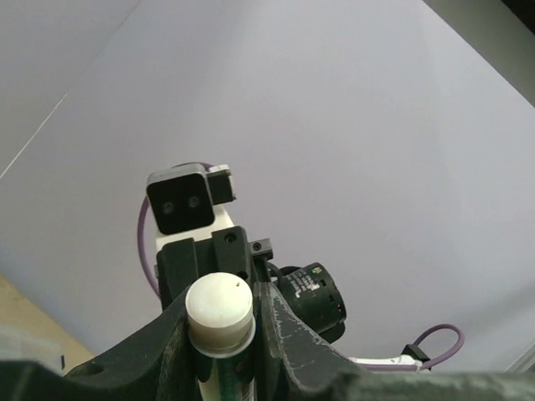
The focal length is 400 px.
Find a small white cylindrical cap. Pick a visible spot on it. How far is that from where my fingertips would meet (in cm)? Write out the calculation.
Where the fingertips would meet: at (233, 289), depth ≈ 14.8 cm
Small white cylindrical cap: at (220, 298), depth ≈ 10.5 cm
Forward = object depth - fingertip depth = 10.5 - 14.8 = -4.3 cm
Right of the fingertips ≈ -0.1 cm
Down from the fingertips ≈ -0.5 cm
Distance = sqrt(forward^2 + right^2 + down^2) = sqrt((-4.3)^2 + (-0.1)^2 + (-0.5)^2) = 4.3 cm
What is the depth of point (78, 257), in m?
0.81
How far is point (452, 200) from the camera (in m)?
0.76
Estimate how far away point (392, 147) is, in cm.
75.1
